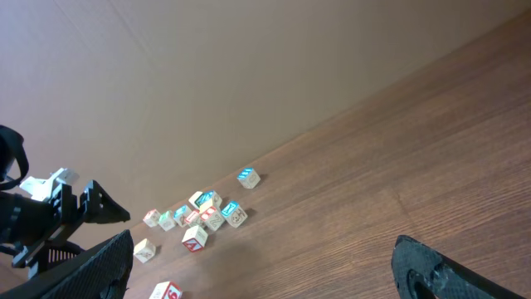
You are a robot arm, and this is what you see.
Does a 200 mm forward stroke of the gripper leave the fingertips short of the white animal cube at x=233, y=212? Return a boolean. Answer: True
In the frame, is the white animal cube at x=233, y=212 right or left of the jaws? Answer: left
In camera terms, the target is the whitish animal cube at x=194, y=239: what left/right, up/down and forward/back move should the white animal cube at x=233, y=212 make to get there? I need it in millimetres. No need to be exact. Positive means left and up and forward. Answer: [68, -49, 6]
